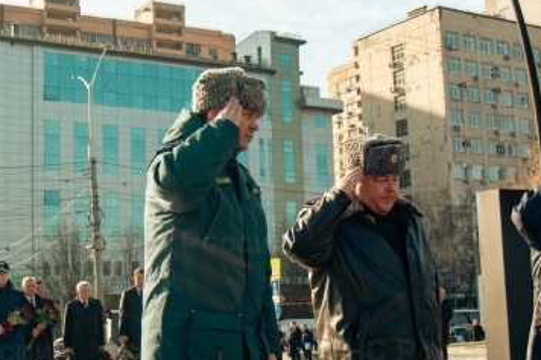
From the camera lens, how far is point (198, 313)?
3.72 m

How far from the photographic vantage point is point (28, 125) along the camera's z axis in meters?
69.1

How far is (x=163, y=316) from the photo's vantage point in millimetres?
3738

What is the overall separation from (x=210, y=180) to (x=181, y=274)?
16.7 inches

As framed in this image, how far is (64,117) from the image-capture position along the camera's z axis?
234 feet

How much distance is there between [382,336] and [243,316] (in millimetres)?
629

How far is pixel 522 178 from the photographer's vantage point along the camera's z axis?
79723mm

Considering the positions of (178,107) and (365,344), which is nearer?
(365,344)

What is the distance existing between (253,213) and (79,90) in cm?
7045

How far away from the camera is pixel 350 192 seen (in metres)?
4.02

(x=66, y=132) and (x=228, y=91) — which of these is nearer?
(x=228, y=91)

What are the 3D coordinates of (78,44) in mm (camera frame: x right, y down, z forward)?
(-15362, -10785, 72237)

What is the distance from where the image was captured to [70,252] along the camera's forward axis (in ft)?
214

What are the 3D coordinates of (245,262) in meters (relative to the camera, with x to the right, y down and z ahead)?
(-0.11, 0.36, 3.92)

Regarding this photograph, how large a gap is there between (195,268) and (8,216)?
6698 centimetres

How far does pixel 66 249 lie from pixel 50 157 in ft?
28.9

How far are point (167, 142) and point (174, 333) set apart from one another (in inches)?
32.6

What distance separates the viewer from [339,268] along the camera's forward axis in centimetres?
414

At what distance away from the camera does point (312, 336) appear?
40074mm

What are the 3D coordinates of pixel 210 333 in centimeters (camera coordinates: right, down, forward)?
(-25, 63, 371)

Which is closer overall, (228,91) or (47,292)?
(228,91)
